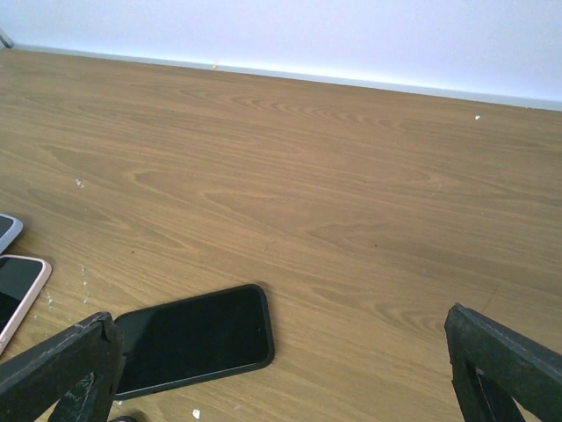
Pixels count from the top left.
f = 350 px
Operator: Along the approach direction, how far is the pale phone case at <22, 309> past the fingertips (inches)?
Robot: about 7.7 inches
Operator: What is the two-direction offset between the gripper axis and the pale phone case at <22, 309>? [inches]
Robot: left 10.5 inches, then down 6.7 inches
